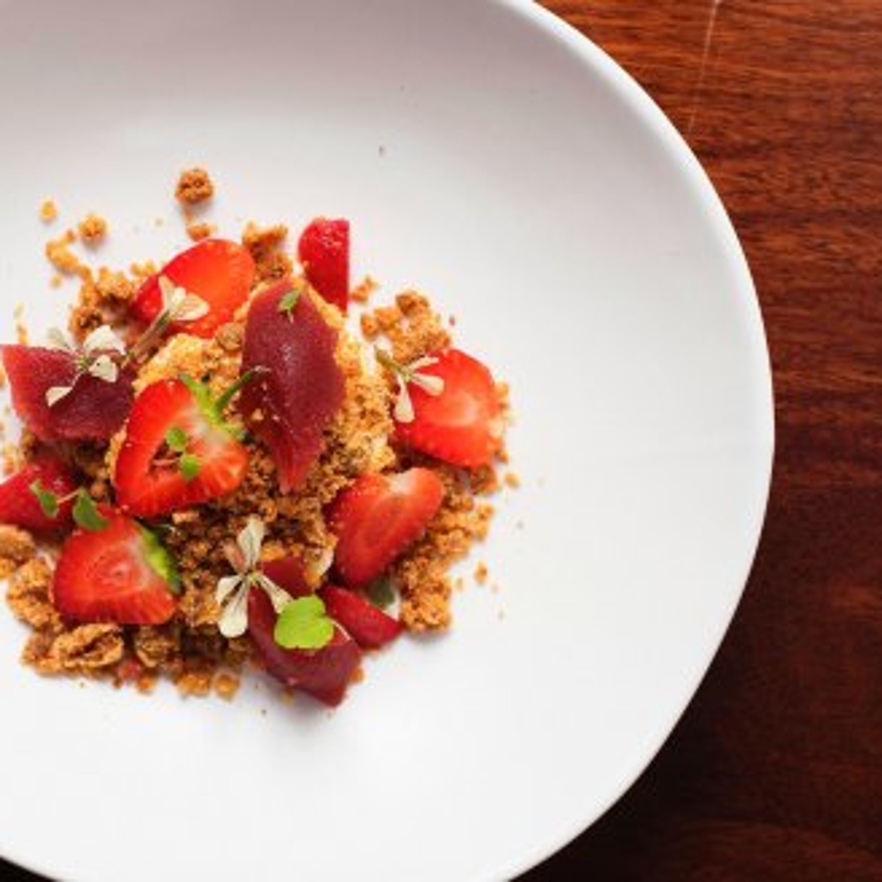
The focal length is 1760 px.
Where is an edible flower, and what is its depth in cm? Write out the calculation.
Location: (246, 582)
Opposite edges: (235, 635), (256, 517)
Apparent size = √((256 - 235)² + (635 - 517)²) = 120 px
Actual size ≈ 2.7 cm
Distance = focal length × actual size / apparent size = 1760 × 2.7 / 120 = 39.6 cm
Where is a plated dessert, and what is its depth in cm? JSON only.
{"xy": [237, 466], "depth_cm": 39.0}
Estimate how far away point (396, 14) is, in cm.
40.1
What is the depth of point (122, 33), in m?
0.405
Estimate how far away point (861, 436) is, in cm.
42.3
